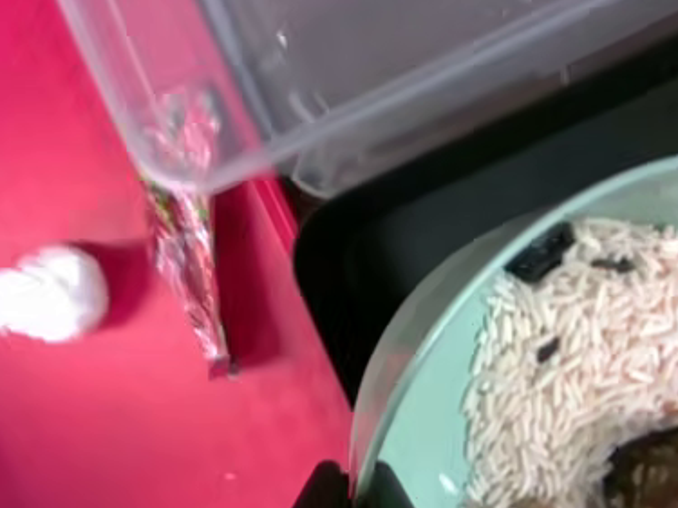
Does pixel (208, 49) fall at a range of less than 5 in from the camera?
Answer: no
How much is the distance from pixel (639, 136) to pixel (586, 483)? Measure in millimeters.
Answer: ~149 mm
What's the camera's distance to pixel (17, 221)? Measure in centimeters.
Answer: Around 31.7 cm.
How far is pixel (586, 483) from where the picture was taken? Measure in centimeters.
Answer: I'd say 11.6 cm.
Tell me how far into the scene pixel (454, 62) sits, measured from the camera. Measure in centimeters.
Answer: 14.7 cm from the camera.
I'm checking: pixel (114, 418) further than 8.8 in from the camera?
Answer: yes
